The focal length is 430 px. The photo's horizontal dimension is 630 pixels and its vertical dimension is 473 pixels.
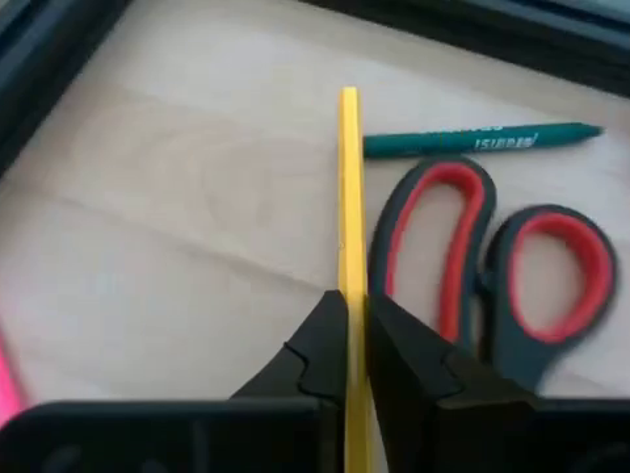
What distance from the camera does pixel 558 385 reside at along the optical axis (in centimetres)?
12.4

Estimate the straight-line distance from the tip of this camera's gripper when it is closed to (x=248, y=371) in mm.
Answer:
37

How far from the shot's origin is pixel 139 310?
0.126 meters

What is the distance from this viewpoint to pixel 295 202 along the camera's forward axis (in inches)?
5.60

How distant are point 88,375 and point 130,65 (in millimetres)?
112

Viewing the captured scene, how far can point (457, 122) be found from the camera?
15.9 cm

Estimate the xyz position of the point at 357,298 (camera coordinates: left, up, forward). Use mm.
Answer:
(-10, -15, 104)

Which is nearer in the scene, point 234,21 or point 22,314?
point 22,314

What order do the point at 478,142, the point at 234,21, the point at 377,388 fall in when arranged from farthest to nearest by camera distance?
the point at 234,21 → the point at 478,142 → the point at 377,388

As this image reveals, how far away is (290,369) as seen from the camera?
0.066 m

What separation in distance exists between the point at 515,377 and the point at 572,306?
0.115ft

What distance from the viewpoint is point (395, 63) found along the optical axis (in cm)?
16.8

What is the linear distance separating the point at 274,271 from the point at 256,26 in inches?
4.08

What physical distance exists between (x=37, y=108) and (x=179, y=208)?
0.201 feet

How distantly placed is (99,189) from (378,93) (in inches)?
4.15

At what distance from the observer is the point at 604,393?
123 mm

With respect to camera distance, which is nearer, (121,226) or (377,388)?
(377,388)

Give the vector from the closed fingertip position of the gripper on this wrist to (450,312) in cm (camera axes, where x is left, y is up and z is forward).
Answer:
(-2.9, -0.2, 1.5)

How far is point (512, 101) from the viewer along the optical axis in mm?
164

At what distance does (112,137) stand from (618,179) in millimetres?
182

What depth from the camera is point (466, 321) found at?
123 millimetres

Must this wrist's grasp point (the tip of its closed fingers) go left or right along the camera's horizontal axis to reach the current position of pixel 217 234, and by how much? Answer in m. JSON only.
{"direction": "left", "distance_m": 0.042}

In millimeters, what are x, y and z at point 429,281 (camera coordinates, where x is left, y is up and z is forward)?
(-36, -14, 134)

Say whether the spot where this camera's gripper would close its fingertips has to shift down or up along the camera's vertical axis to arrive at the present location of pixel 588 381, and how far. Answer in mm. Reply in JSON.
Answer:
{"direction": "down", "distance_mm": 23}

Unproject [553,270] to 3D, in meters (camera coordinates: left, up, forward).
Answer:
(-0.078, -0.011, 0.138)

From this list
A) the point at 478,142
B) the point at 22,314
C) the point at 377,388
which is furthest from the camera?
the point at 478,142

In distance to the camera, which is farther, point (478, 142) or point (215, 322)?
point (478, 142)
